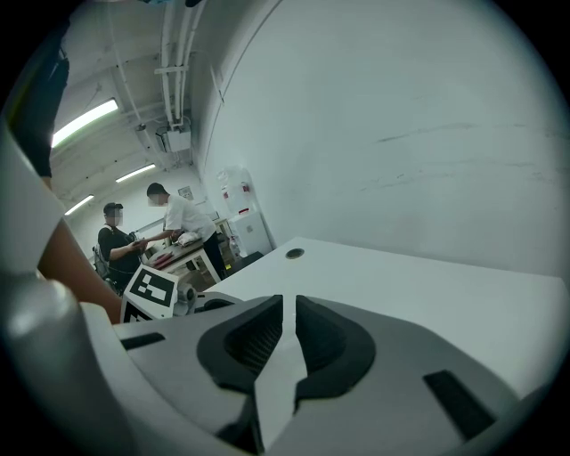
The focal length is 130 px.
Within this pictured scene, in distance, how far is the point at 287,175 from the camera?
0.809m

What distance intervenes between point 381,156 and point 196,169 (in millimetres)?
5762

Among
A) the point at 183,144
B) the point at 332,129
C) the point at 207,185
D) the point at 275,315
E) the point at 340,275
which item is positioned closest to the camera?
the point at 275,315

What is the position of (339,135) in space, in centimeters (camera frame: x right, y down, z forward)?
(21.3, -37.4, 45.8)

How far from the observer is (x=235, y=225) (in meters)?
1.193

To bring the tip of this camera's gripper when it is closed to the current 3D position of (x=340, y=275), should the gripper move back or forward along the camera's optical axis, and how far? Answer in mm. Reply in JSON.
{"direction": "forward", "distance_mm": 205}

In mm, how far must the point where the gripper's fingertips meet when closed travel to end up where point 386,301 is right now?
233

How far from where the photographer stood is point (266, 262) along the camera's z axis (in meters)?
0.469

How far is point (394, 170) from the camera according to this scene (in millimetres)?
366

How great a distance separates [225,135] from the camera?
1.273 metres

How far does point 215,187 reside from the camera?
2.641m

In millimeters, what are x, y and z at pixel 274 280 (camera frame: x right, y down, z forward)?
(-34, 149, 368)

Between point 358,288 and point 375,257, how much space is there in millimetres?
114

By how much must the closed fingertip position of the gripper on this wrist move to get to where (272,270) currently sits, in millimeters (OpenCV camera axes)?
(-40, 81, 313)

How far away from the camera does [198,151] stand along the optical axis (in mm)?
2842

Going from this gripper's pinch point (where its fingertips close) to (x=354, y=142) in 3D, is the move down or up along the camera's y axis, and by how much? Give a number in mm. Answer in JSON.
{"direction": "up", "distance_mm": 380}

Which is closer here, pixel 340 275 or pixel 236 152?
pixel 340 275

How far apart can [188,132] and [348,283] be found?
3620 millimetres

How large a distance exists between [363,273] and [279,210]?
0.839 meters

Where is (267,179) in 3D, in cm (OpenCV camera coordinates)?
(-14.7, -37.9, 99.3)

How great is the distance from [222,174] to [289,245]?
1.036 meters

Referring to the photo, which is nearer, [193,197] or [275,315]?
[275,315]

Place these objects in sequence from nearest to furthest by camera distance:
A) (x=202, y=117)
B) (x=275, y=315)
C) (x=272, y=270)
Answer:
(x=275, y=315) < (x=272, y=270) < (x=202, y=117)

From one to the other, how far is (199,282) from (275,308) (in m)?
2.310

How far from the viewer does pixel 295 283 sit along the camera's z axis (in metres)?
0.336

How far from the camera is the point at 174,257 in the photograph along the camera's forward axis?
0.932 meters

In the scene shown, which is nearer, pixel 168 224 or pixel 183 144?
pixel 168 224
